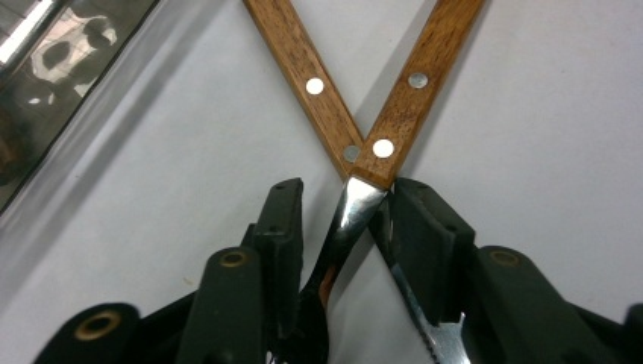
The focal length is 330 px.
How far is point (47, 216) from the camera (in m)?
0.129
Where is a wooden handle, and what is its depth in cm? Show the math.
Location: (449, 23)
Opposite edges: (399, 77), (435, 96)
Size in the image = √((435 − 399)² + (96 − 77)²) = 41 px
True size ≈ 1.3 cm
Depth = focal length × true size / size in the image = 330 × 1.3 / 41 = 10.5 cm
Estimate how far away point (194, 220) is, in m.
0.123
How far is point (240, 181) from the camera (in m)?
0.124
